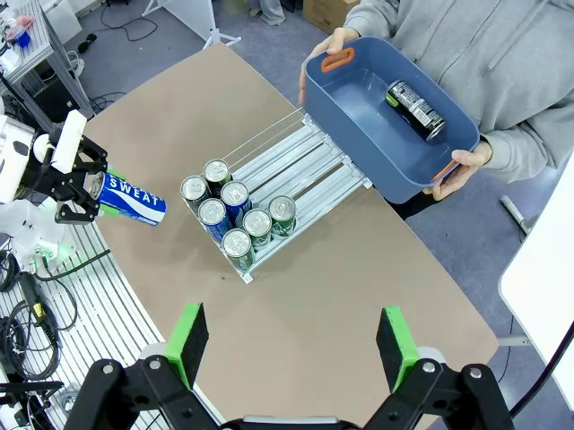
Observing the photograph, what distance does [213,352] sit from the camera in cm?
63.4

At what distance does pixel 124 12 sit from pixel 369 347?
123.03 inches

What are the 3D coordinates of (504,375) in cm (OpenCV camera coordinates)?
(125.8, 87.7, 141.0)

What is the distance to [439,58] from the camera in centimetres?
53.4

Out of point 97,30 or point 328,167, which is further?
point 97,30

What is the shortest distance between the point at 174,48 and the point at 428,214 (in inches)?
80.86

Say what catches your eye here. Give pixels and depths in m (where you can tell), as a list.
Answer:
- blue bin (377, 157)
- bench (341, 296): 0.678 m
- person (484, 54): 0.447 m

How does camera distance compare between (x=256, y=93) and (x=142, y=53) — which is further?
(x=142, y=53)

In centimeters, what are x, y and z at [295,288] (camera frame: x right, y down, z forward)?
(2.0, 13.9, 68.0)

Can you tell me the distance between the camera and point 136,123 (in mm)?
804

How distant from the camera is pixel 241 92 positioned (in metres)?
0.841

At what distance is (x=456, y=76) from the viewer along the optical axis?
20.58 inches

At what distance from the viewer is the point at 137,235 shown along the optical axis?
2.322ft

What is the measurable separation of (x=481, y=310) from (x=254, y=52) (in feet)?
7.185

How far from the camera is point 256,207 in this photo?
2.395ft

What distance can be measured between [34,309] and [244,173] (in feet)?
2.414

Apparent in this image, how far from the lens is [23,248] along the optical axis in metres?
0.704

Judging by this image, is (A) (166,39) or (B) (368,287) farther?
(A) (166,39)
